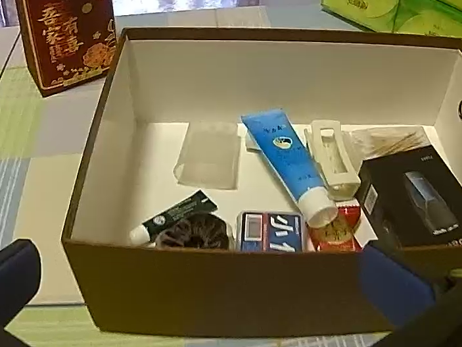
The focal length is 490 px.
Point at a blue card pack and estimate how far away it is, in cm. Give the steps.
Position in the image: (270, 230)
Endpoints: (238, 231), (303, 232)
Apparent span = √((303 - 238)² + (232 - 231)²) = 65 px
Actual span ≈ 5.1 cm
Distance from the camera = focal length × actual span / apparent span = 490 × 5.1 / 65 = 38.4 cm
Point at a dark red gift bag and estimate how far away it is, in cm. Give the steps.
Position in the image: (67, 27)
Endpoints: (20, 27), (114, 12)
Apparent span = √((114 - 20)² + (27 - 12)²) = 95 px
Actual span ≈ 10.6 cm
Distance from the camera = focal length × actual span / apparent span = 490 × 10.6 / 95 = 54.7 cm
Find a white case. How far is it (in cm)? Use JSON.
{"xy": [332, 157], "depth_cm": 45.5}
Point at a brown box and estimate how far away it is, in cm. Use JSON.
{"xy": [223, 296], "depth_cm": 29.4}
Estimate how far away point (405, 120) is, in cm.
50.6
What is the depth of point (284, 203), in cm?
43.9
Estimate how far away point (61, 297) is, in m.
0.367
